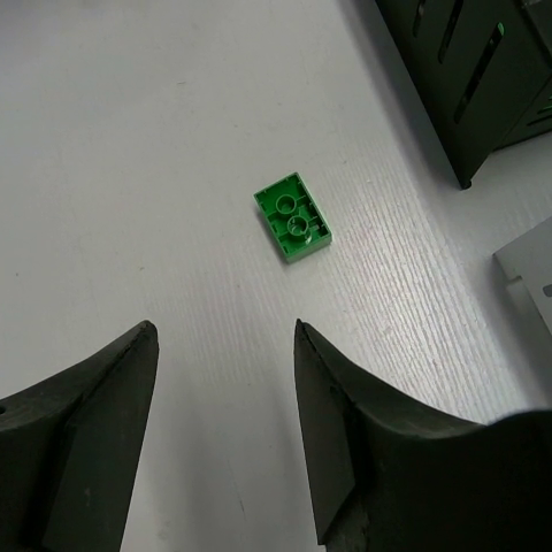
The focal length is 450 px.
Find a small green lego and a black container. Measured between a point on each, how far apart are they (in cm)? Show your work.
Small green lego: at (298, 227), depth ≈ 29.5 cm
Black container: at (505, 71), depth ≈ 19.4 cm
Offset in the image plane ≈ 9.6 cm
Depth offset = 29.5 - 19.4 = 10.1 cm
Distance = √(offset in the image plane² + depth offset²) = √(9.6² + 10.1²) = 13.9 cm
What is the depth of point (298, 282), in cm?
29.9
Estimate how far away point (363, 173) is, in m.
0.302
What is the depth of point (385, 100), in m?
0.307
